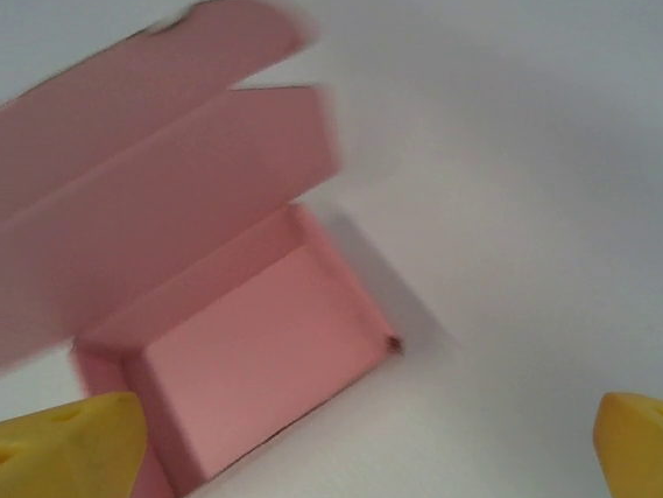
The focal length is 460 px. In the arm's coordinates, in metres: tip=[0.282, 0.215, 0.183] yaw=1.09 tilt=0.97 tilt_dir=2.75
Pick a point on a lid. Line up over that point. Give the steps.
Lid: at (136, 163)
Going straight down, the gripper lands at: (417, 459)
Gap right in the picture ~ -0.099 m
Gap up in the picture ~ 0.102 m
Picture right, in the arm's axes = (cos(yaw), sin(yaw)) = (cos(1.09), sin(1.09)) = (0.462, 0.887)
Picture up, in the arm's axes = (-sin(yaw), cos(yaw)) = (-0.887, 0.462)
Move = gap right * picture right + gap up * picture up = -0.099 * (0.462, 0.887) + 0.102 * (-0.887, 0.462) = (-0.136, -0.041) m
Goal = tip + move = (0.282, 0.215) + (-0.136, -0.041) = (0.146, 0.174) m
Distance to move = sqrt((-0.136)**2 + (-0.041)**2) = 0.142 m
Lined up already (within 0.02 m)? 0.142 >= 0.02, so no
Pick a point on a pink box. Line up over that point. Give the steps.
Pink box: at (154, 244)
Going straight down, the gripper lands at: (417, 459)
Gap right in the picture ~ -0.118 m
Gap up in the picture ~ 0.093 m
Picture right, in the arm's axes = (cos(yaw), sin(yaw)) = (cos(1.09), sin(1.09)) = (0.462, 0.887)
Picture up, in the arm's axes = (-sin(yaw), cos(yaw)) = (-0.887, 0.462)
Move = gap right * picture right + gap up * picture up = -0.118 * (0.462, 0.887) + 0.093 * (-0.887, 0.462) = (-0.137, -0.062) m
Goal = tip + move = (0.282, 0.215) + (-0.137, -0.062) = (0.145, 0.153) m
Distance to move = sqrt((-0.137)**2 + (-0.062)**2) = 0.150 m
Lined up already (within 0.02 m)? 0.150 >= 0.02, so no
